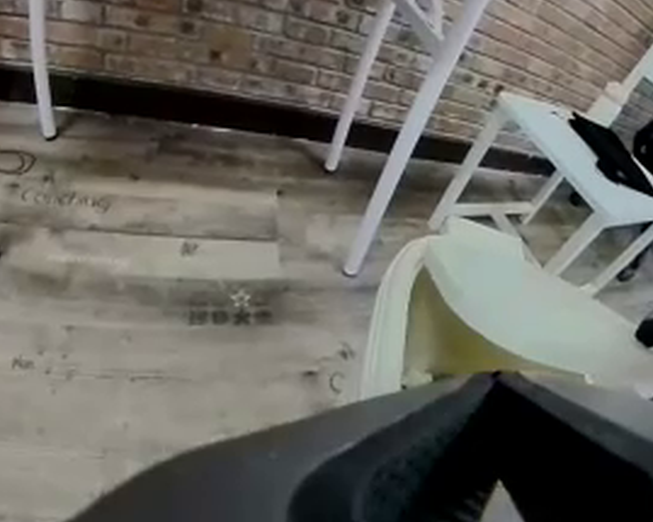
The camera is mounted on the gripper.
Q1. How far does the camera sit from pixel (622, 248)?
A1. 1.131 meters

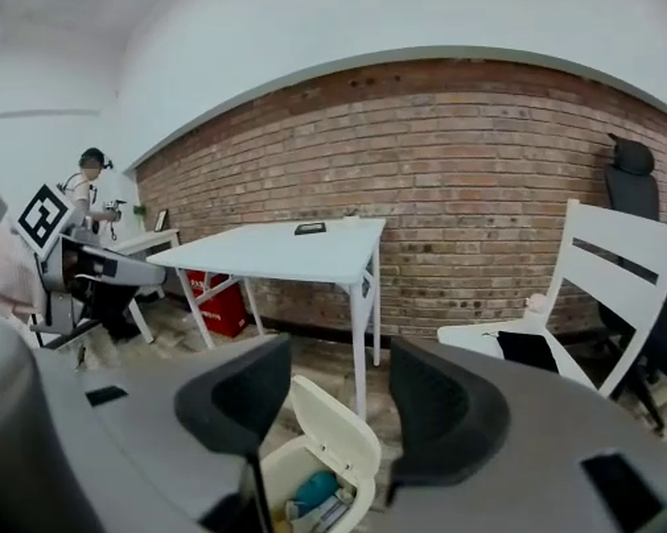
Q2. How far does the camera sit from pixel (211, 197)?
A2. 1.149 meters

